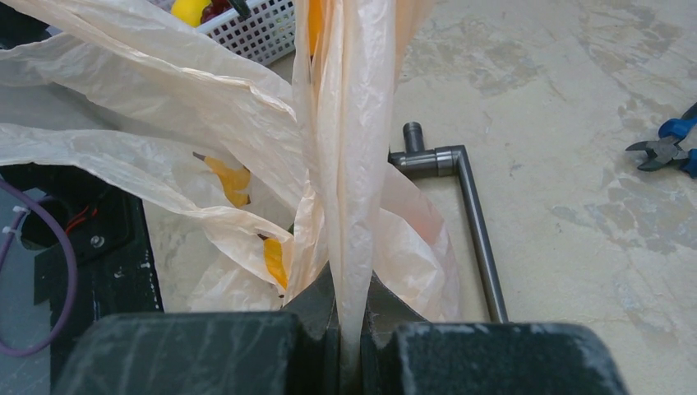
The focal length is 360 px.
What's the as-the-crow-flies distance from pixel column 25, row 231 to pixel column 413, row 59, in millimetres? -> The distance is about 519 millimetres.
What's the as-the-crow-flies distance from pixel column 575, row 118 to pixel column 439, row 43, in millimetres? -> The distance is about 192 millimetres.
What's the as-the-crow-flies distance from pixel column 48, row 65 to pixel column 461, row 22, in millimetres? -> The distance is about 452 millimetres.
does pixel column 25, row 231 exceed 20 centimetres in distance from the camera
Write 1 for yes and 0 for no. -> 1
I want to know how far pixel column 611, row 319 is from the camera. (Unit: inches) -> It's about 10.5 inches away.
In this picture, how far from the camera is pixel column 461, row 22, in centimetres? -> About 46.8 centimetres.
